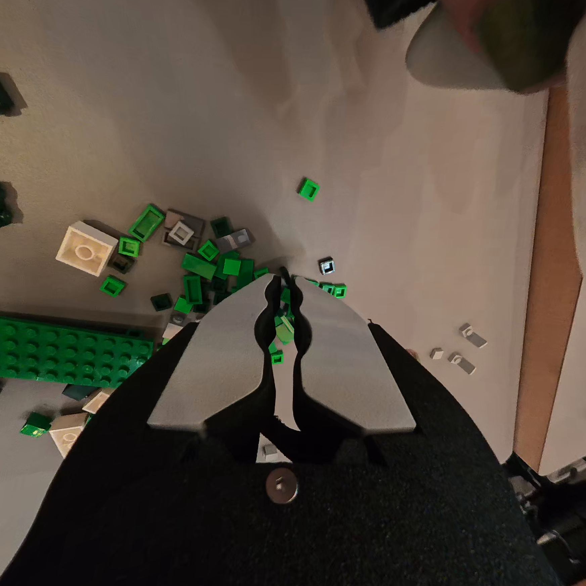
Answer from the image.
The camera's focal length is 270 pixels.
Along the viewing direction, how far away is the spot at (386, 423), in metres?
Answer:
0.064 metres.
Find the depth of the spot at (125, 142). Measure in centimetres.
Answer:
10.6 centimetres.
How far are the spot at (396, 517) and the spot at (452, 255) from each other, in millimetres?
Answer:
168 millimetres.
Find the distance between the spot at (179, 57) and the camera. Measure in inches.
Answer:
3.9 inches.
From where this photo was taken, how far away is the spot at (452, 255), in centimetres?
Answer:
17.7 centimetres.
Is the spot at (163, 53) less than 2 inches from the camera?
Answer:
No.
